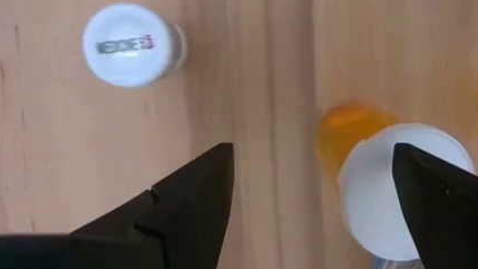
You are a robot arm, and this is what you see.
Which vertical adjustment, up or down in the camera picture, aims the jaws straight at the white cap at column 133, row 44?

up

How far laterally do the gripper fingers have to travel to be aligned with the white cap at column 133, row 44?

7.1 centimeters to the left

what's the forward distance to the white cap at column 133, row 44 from the fingertips along the gripper's pointing direction

around 4.9 centimeters

